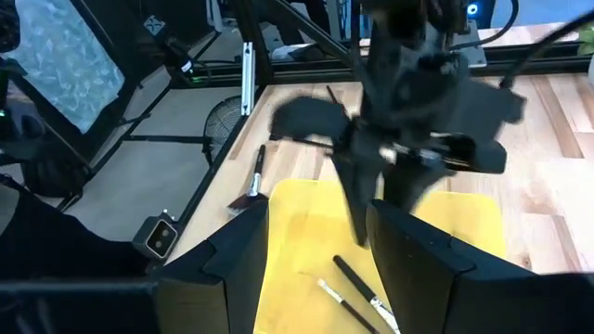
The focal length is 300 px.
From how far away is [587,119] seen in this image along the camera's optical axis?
437 millimetres

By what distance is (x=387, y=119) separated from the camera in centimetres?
20.1

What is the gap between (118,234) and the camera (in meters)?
1.652

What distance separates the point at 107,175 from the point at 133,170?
0.201m

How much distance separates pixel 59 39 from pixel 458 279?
2686 millimetres

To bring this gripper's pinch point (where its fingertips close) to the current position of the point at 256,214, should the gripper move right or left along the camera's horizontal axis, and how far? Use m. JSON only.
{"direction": "left", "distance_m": 0.022}

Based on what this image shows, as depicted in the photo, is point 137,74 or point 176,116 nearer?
point 176,116

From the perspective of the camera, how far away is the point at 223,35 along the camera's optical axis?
327.5 centimetres

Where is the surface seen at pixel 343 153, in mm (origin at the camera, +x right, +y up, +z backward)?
(34, 8, -214)

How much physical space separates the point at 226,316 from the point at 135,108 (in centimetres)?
294.9

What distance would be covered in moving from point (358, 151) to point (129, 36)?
318.5cm

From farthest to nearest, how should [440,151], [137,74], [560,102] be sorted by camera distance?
1. [137,74]
2. [560,102]
3. [440,151]

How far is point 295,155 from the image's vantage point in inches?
20.57

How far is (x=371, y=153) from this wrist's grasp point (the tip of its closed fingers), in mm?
110

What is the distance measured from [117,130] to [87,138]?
31.3cm

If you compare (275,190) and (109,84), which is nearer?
(275,190)

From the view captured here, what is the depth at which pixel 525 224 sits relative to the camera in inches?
13.94

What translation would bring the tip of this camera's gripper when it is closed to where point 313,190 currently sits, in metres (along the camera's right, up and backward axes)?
(0.013, -0.016, -0.288)

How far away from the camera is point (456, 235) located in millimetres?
364

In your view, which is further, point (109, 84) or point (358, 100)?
point (109, 84)

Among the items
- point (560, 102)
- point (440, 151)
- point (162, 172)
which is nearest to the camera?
point (440, 151)

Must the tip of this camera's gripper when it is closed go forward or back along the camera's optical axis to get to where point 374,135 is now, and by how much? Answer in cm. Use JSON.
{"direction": "forward", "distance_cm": 9.9}

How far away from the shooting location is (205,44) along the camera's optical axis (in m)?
3.250

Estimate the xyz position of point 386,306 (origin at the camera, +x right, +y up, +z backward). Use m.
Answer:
(0.099, -0.154, -0.326)

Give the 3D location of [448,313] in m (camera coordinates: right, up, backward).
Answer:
(0.033, -0.032, -0.065)

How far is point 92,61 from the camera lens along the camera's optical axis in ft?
7.404

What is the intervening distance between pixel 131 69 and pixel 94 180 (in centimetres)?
119.2
